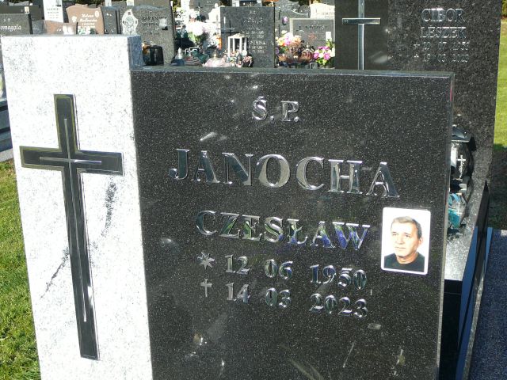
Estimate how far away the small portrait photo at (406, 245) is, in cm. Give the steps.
Opposite edges: (406, 208), (406, 273)
Real size ≈ 12.7 cm
Size in pixels = 273 - 208 = 65 px
Focal length ≈ 720 px
Depth = focal length · real size / size in pixels = 720 · 12.7 / 65 = 140.7 cm
